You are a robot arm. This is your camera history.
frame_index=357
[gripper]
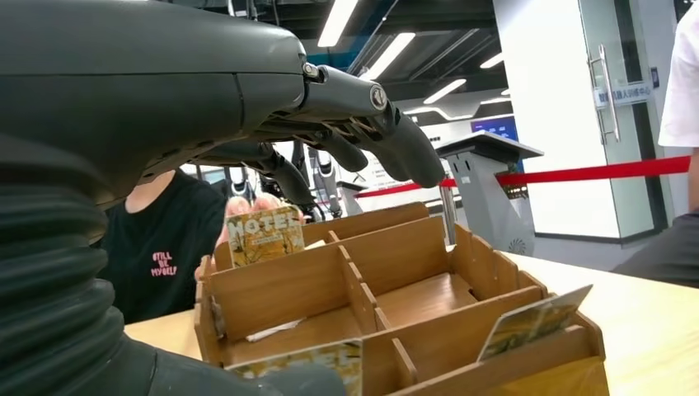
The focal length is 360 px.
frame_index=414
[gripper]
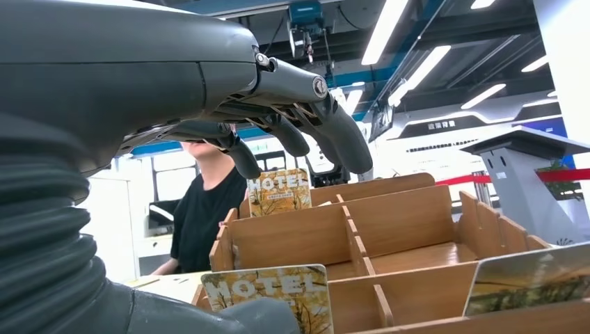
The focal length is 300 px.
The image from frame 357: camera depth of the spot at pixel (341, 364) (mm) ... 153
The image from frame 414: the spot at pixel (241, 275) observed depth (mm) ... 133
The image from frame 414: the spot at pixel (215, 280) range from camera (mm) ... 134
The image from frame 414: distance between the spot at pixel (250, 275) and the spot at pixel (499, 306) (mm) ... 114
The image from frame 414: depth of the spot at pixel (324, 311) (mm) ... 141
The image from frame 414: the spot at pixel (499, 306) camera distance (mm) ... 134
